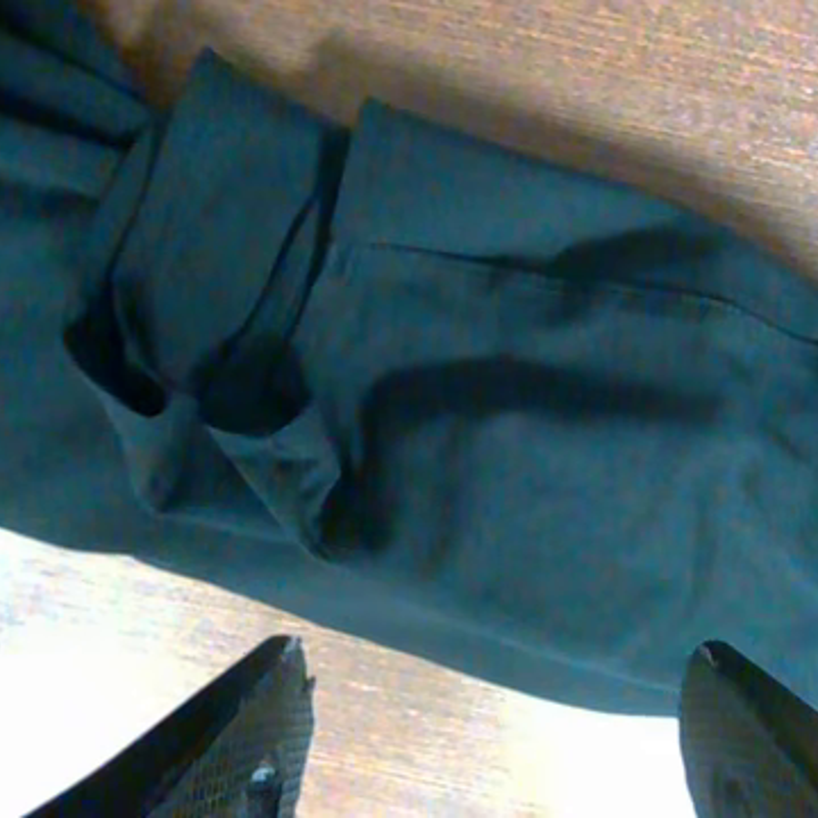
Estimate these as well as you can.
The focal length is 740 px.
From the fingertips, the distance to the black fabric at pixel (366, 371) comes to 0.150 m.
